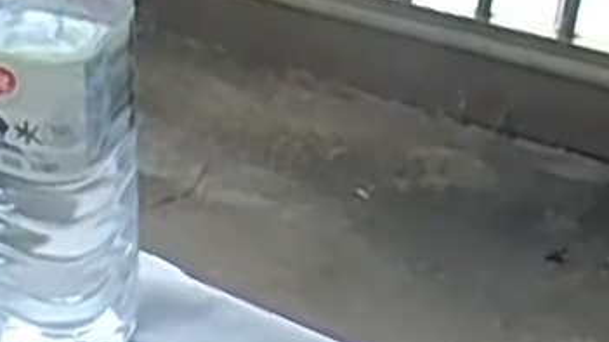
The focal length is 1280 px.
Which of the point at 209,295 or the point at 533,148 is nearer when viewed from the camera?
the point at 209,295

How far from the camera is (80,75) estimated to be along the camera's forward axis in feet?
1.393

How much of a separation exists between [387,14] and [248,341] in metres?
1.336

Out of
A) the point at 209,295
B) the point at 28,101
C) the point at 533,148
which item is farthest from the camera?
the point at 533,148

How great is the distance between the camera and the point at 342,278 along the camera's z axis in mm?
1492

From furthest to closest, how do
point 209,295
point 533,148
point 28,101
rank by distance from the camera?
point 533,148, point 209,295, point 28,101

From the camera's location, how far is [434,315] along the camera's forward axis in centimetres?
144.5

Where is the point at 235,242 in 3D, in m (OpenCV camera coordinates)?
(-0.085, 0.087, 1.566)

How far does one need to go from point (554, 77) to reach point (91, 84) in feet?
4.362

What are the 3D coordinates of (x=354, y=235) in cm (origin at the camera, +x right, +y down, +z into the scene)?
(6.1, 7.9, 157.5)

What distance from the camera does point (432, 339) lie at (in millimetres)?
1404

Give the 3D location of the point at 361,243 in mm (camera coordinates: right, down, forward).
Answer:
(69, 89, 1562)

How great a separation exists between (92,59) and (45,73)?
1.8 cm

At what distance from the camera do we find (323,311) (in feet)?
4.752

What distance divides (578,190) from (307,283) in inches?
15.66

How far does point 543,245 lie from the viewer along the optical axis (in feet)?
5.128

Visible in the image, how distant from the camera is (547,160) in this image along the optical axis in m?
1.722

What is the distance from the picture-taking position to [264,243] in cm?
155.3

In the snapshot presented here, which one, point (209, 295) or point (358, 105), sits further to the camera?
point (358, 105)

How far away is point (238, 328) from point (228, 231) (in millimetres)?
1058

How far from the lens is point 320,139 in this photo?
180.9cm

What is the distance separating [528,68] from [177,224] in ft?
1.685
